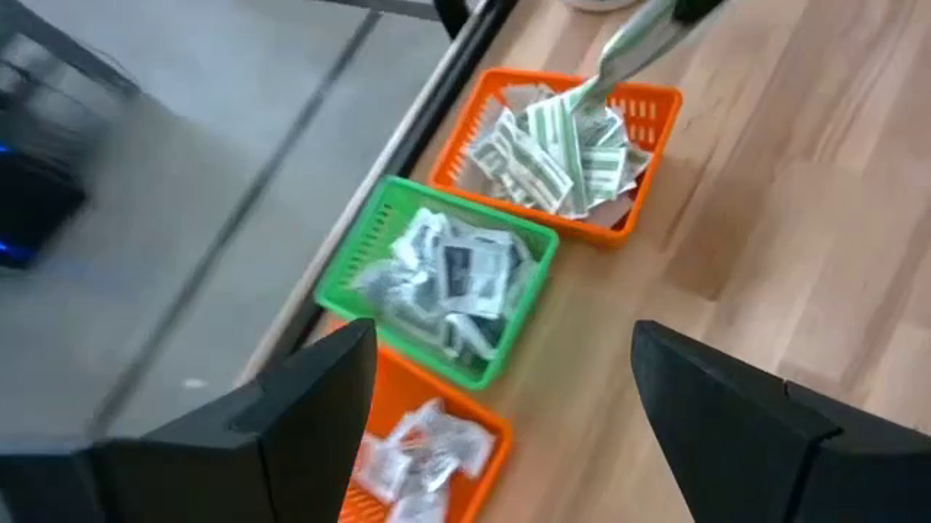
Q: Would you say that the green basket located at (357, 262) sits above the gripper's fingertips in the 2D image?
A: Yes
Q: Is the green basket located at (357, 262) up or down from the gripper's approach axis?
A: Down
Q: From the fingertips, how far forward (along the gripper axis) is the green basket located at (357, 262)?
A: About 24.4 cm
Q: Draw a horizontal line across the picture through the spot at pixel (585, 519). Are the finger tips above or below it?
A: Above
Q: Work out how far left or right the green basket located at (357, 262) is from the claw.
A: Left 9.7 cm
